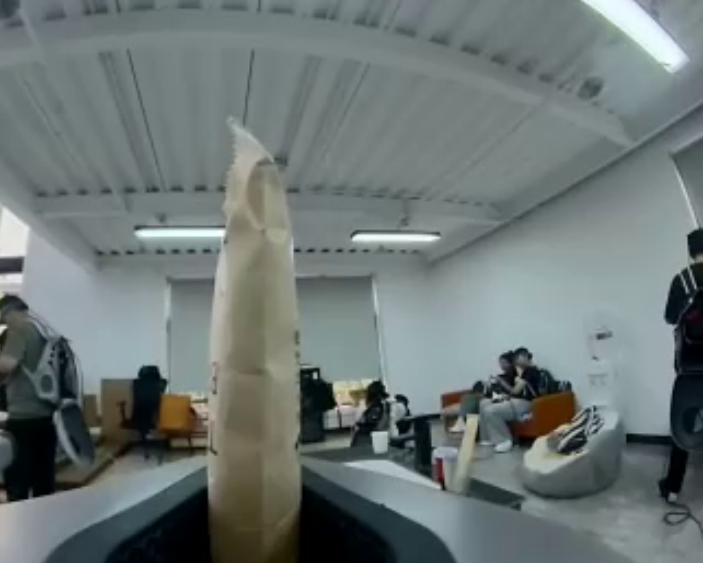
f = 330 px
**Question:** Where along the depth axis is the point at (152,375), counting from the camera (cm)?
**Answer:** 388.1

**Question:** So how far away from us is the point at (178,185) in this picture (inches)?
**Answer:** 111.9

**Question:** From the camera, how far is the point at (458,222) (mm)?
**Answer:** 4821

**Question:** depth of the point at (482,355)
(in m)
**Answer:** 4.816

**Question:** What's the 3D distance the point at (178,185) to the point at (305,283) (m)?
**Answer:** 2.917

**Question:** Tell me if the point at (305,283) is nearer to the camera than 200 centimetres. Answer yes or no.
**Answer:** No

